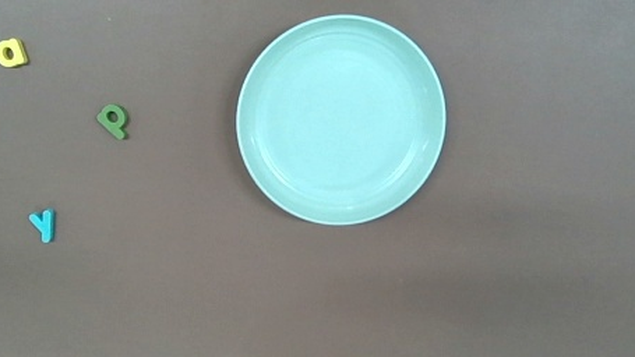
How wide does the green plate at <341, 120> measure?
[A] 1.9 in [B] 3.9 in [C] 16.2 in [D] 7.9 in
[D] 7.9 in
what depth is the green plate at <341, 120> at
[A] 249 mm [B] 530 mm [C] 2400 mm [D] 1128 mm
[B] 530 mm
